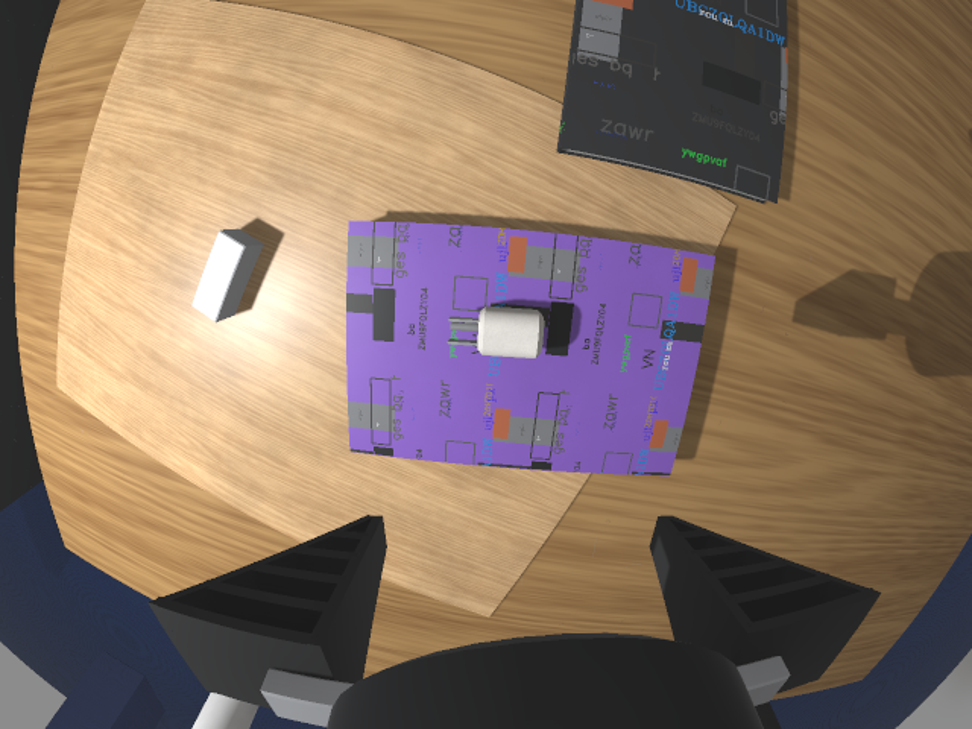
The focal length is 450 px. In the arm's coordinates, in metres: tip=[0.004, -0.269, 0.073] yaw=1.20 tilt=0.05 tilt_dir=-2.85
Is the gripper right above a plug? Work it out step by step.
Plug: pixel (503, 331)
Spot straight below the gripper: (511, 355)
Offset right in the image ≈ -0.005 m
Offset up in the image ≈ 0.021 m
Image right, in the arm's axes = (cos(yaw), sin(yaw)) = (cos(1.20), sin(1.20)) = (0.362, 0.932)
Image up, in the arm's axes = (-sin(yaw), cos(yaw)) = (-0.932, 0.362)
Move = offset right × image right + offset up × image up = -0.005 × (0.362, 0.932) + 0.021 × (-0.932, 0.362) = (-0.021, 0.003) m
Goal = tip + move = (0.004, -0.269) + (-0.021, 0.003) = (-0.017, -0.266) m
Length of the move = √((-0.021)² + 0.003²) = 0.021 m
Lined up (within 0.02 m)? 0.021 ≥ 0.02, so no
